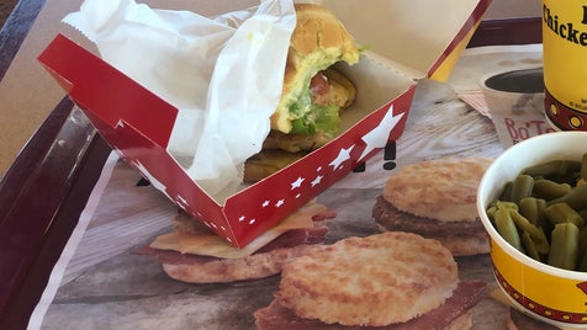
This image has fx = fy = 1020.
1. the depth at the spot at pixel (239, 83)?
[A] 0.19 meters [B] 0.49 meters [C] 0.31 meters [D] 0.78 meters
[B] 0.49 meters
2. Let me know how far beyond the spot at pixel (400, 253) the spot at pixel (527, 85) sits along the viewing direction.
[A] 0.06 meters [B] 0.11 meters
[B] 0.11 meters
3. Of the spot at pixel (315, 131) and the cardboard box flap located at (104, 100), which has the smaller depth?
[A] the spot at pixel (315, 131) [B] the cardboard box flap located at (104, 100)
[B] the cardboard box flap located at (104, 100)
